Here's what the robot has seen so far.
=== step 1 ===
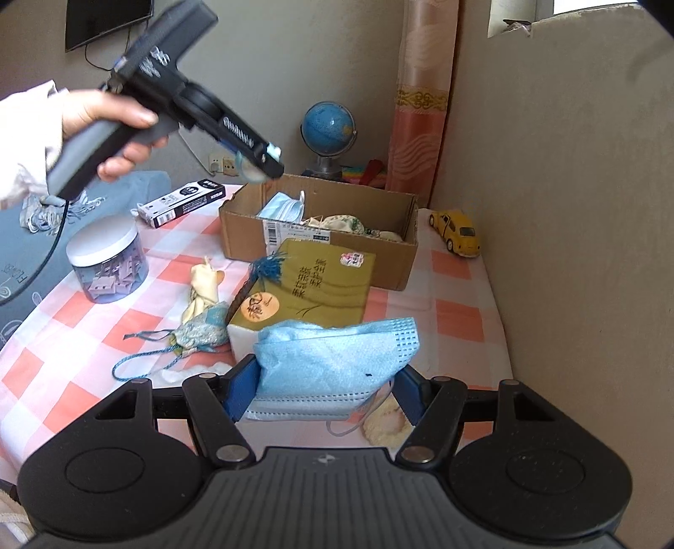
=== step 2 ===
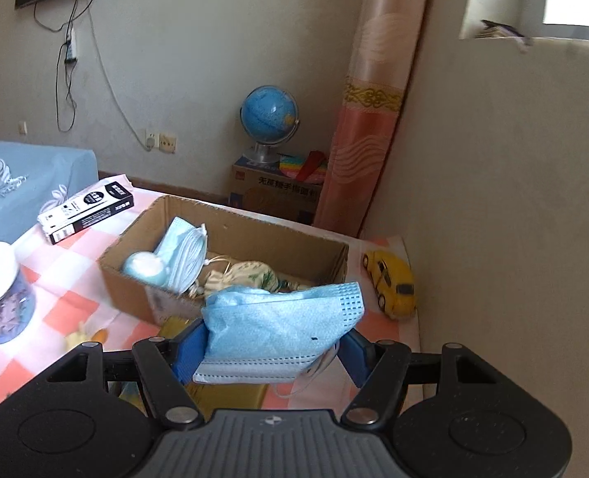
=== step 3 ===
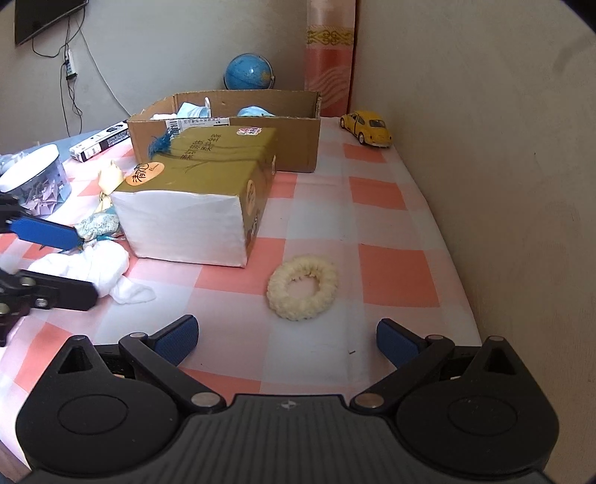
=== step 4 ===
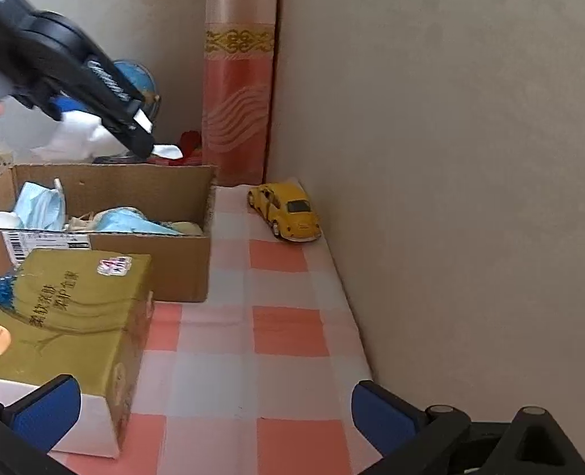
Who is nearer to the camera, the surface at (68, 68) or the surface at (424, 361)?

The surface at (68, 68)

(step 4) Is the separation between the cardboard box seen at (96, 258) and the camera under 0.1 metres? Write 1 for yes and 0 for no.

0

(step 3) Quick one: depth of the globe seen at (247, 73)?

0.907 metres

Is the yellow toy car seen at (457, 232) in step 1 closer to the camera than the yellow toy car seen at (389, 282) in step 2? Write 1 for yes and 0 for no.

0

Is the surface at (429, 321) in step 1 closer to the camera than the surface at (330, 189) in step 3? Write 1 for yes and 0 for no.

0

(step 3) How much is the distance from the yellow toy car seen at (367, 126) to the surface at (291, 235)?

0.250 metres

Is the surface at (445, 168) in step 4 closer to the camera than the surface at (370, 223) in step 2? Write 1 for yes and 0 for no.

1

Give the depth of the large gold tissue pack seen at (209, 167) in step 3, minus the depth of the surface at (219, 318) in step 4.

-0.147 metres

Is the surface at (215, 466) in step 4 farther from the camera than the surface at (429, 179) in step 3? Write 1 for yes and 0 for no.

0

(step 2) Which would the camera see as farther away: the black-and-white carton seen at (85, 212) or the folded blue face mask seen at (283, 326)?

The black-and-white carton

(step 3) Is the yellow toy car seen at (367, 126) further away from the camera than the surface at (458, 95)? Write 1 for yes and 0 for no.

1

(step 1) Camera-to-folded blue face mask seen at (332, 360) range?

0.123 metres

